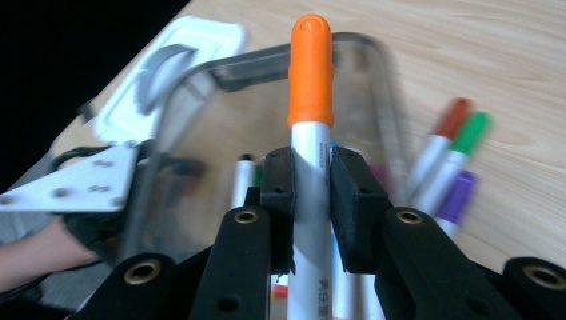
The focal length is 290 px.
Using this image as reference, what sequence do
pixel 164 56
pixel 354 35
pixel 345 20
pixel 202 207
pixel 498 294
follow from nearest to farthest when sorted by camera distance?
pixel 498 294 < pixel 354 35 < pixel 202 207 < pixel 345 20 < pixel 164 56

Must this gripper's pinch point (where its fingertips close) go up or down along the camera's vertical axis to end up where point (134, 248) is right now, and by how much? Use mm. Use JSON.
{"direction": "down", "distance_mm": 49}

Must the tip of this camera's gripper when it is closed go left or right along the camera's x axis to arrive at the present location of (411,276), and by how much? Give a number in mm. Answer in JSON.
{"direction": "right", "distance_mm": 16}

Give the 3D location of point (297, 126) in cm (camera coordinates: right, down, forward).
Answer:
(0.6, -1.3, 11.1)

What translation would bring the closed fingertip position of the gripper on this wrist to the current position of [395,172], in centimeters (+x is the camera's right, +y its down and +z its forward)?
(4.6, 0.0, 2.7)

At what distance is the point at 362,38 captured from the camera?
0.182 metres

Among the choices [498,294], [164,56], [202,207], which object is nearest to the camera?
[498,294]

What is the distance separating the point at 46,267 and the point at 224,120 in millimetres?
228

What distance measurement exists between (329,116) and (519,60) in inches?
10.85

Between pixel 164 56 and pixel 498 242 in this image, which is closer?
pixel 498 242

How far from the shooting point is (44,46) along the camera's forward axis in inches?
29.35

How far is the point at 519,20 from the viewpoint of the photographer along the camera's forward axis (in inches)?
11.49

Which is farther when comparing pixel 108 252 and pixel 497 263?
pixel 108 252

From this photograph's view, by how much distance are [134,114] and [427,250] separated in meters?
0.450

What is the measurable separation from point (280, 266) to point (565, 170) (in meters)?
0.267

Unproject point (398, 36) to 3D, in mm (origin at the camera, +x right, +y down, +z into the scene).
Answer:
(133, -142, 332)

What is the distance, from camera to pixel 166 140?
0.696 ft

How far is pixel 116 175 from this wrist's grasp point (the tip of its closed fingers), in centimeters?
17.5

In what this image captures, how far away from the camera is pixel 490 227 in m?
0.227

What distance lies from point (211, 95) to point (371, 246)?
7.67 inches

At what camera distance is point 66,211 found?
0.654ft

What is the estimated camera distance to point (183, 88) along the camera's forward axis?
0.731 ft

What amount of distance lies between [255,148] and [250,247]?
0.274 metres

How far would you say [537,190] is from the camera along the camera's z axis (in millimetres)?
227

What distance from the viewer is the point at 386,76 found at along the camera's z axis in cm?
16.4

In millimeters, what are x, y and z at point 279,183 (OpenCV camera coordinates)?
(-1, 7, 82)

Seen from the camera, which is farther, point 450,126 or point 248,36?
point 248,36
